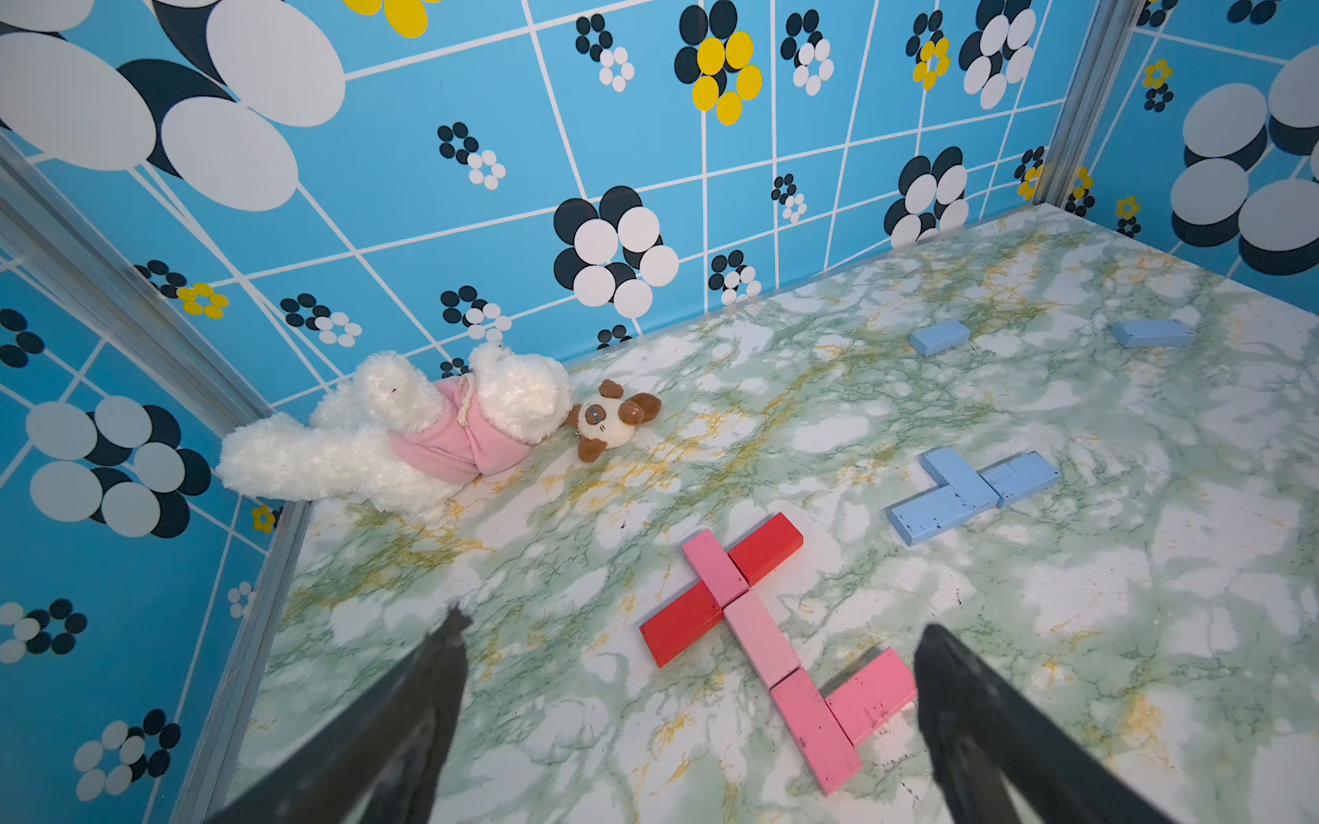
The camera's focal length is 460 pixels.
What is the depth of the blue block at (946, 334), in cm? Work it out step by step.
Real size ≈ 6.8 cm
Edges: (913, 346), (967, 328)
Apparent size = sqrt((967 - 913)^2 + (346 - 328)^2) = 57 px
Distance = focal length * real size / apparent size = 460 * 6.8 / 57 = 54.9 cm
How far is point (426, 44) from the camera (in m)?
0.42
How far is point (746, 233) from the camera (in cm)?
66.2
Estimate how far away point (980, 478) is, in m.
0.41
